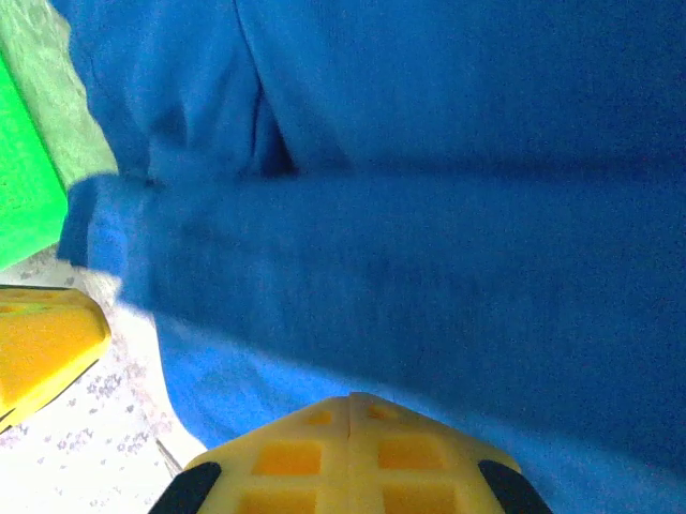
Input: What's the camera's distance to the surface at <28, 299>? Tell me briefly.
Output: That's 16.4 centimetres.
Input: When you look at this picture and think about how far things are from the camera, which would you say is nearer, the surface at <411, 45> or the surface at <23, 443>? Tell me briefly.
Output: Closer: the surface at <411, 45>
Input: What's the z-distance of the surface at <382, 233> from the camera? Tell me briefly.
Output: Estimated at 8.9 centimetres.
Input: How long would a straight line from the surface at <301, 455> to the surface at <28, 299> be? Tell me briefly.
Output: Around 15.1 centimetres.
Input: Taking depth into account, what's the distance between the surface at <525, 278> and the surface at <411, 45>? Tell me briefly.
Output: 4.6 centimetres or so.
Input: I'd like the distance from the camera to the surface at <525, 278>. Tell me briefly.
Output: The surface at <525, 278> sits about 7.3 centimetres away.
